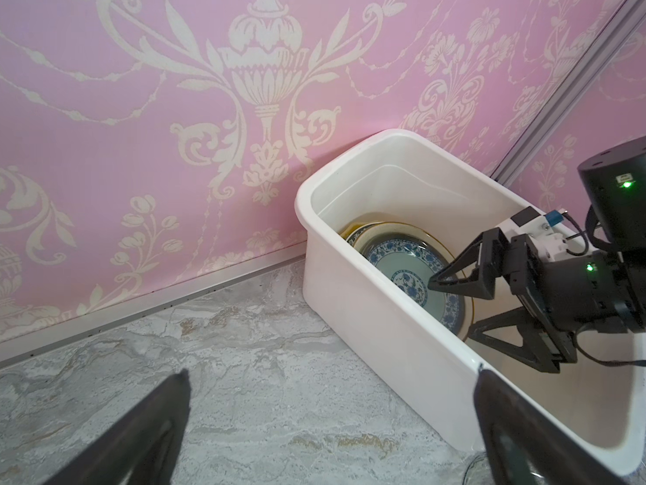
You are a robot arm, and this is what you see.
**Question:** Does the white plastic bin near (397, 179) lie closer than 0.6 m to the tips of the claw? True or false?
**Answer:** True.

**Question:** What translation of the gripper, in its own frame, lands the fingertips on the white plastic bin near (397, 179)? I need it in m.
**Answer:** Right: 0.105 m, down: 0.062 m and forward: 0.362 m.

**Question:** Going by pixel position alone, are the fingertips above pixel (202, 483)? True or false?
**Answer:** True.

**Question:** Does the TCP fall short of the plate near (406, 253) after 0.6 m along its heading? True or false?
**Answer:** False.

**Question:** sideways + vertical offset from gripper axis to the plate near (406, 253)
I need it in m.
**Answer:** Right: 0.112 m and down: 0.145 m.

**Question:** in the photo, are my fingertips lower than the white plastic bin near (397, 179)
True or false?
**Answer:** True.

